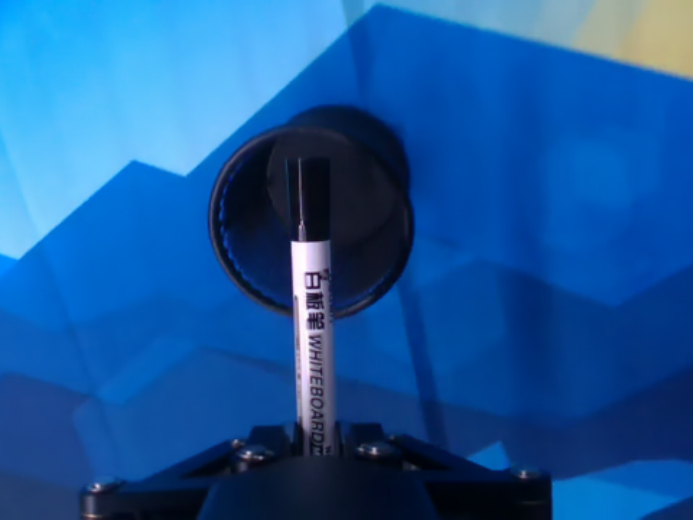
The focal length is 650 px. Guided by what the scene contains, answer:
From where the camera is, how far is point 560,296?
377mm

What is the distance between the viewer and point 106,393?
0.429 metres

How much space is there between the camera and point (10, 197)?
391mm

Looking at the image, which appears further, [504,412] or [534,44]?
[504,412]

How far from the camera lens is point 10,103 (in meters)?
0.372

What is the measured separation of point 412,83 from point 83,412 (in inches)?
11.87

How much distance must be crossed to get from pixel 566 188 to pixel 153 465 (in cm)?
31.9

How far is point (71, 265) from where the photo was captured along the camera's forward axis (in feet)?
1.318

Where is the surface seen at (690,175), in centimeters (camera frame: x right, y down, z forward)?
(18.1, -4.4, 35.0)

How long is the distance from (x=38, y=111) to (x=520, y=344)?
1.022 feet

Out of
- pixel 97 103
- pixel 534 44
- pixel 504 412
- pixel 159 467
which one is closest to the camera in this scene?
pixel 534 44

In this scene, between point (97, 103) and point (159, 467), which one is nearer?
point (97, 103)

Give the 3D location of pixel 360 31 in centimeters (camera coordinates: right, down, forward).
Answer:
(0.7, -12.0, 34.2)

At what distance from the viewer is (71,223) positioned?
39.3 cm

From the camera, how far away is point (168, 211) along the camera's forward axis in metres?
0.384

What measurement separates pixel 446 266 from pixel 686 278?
130mm

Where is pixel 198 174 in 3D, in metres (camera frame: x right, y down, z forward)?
(-0.086, -0.050, 0.375)

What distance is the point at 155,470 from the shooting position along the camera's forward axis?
44.4 cm

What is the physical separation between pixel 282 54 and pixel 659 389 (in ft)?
0.947

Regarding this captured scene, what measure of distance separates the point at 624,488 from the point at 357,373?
0.180 metres

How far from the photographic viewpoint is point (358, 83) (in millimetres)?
350

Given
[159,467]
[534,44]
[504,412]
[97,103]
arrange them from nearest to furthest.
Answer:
[534,44] → [97,103] → [504,412] → [159,467]

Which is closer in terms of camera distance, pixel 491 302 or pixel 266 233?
pixel 266 233
